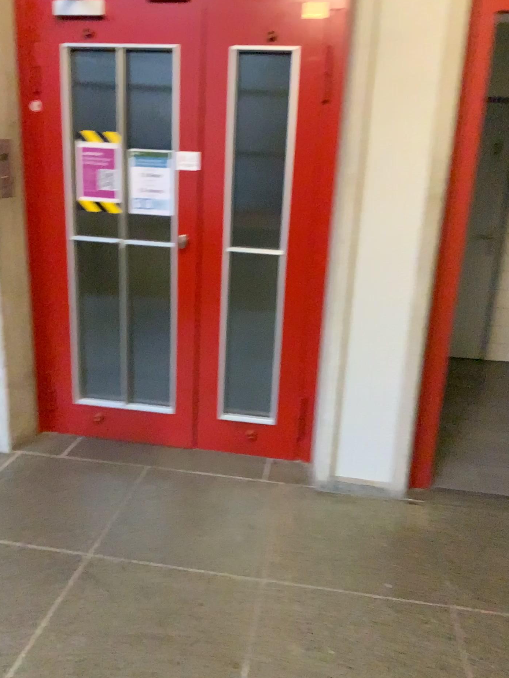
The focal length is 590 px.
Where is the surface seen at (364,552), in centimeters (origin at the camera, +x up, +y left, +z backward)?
(-85, -43, -233)

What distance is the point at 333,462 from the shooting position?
2.76 meters

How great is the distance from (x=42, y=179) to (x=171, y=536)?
177 cm

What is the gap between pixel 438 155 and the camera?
229 cm

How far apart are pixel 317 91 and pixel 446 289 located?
1017mm

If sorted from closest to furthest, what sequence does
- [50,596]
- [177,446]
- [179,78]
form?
[50,596]
[179,78]
[177,446]

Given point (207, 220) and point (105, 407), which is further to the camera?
point (105, 407)

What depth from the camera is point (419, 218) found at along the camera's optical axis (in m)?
2.37

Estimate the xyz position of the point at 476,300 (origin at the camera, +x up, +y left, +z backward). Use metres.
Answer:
(0.32, -1.83, -4.82)

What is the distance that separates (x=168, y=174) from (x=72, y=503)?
155 centimetres

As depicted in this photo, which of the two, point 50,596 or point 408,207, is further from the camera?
point 408,207

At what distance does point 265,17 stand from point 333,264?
1.10m

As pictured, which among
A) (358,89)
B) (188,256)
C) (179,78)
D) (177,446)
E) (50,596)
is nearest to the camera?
(50,596)

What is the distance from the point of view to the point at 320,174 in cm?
260

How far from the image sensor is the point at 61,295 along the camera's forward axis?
301 cm

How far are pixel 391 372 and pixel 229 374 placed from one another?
0.82 m

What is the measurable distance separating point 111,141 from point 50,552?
6.02 feet

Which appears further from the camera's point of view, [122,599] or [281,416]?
[281,416]

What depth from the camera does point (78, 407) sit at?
3.15 meters

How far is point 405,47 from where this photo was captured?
2247 millimetres

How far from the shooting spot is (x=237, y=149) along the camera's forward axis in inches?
105

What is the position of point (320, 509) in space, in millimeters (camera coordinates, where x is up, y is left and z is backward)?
(-757, -290, -2618)

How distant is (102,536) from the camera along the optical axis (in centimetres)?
234
